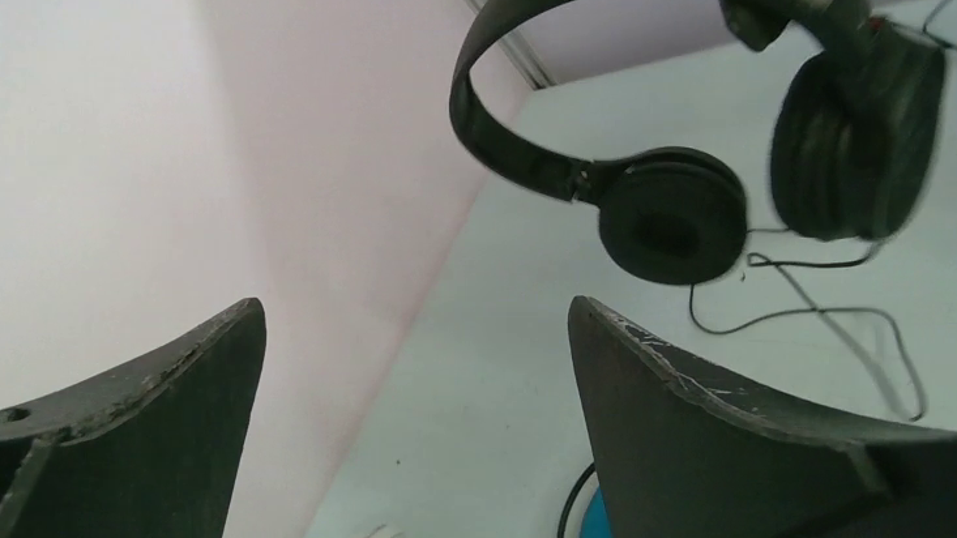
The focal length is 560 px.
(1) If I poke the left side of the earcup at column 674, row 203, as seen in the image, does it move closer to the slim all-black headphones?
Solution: Yes.
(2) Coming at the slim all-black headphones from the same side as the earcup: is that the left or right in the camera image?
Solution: Left.
